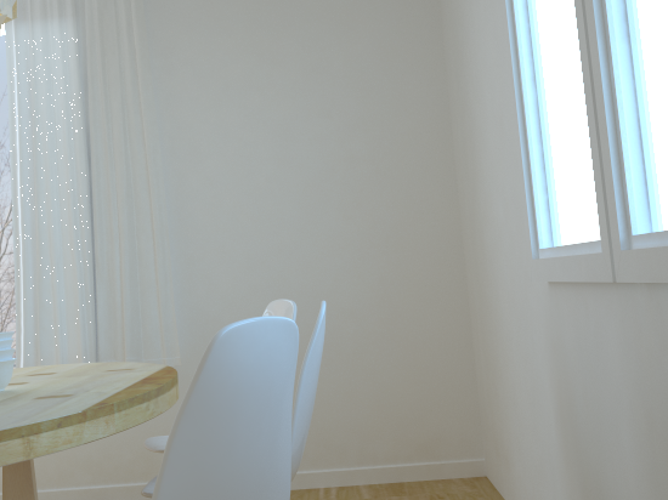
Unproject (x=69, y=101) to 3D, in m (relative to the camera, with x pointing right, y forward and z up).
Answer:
(-1.26, 5.04, 0.71)

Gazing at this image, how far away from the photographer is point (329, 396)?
5084 millimetres

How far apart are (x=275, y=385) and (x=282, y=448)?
0.49 ft

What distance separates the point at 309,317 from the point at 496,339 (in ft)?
3.48

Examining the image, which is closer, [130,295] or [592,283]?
[592,283]

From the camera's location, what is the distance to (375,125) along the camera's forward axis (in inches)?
201

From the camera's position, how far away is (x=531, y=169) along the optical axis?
3135 mm

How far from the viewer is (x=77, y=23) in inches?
200

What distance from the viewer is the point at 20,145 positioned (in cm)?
503

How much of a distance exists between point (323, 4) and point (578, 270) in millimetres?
2895

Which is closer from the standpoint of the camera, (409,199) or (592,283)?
(592,283)

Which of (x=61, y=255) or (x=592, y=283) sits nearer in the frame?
(x=592, y=283)

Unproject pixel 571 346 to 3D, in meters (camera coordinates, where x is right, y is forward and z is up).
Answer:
(0.64, 2.98, -0.26)

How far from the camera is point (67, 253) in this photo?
16.4ft

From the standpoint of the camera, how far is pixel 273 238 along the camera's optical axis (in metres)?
5.10

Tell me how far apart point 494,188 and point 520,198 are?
1.64 ft

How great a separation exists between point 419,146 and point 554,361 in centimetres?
207

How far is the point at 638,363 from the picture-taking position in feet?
7.69

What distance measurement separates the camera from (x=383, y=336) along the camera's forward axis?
5.09 metres

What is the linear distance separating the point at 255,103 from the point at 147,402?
280cm

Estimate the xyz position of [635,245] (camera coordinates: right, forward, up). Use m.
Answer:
(0.59, 2.16, 0.01)
